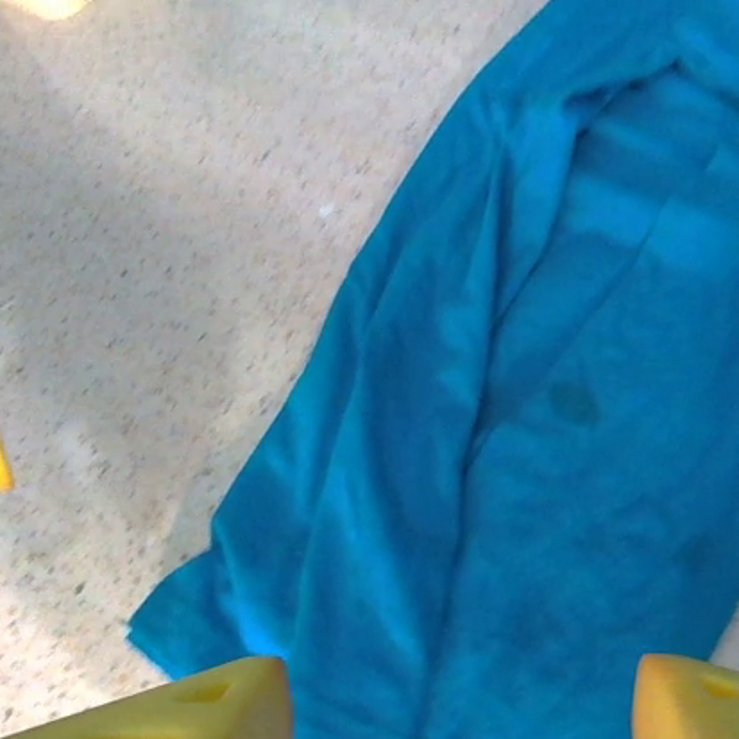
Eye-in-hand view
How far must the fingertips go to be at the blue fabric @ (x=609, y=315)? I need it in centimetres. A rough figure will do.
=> Distance from the claw tips to the blue fabric @ (x=609, y=315) is estimated at 24 cm.
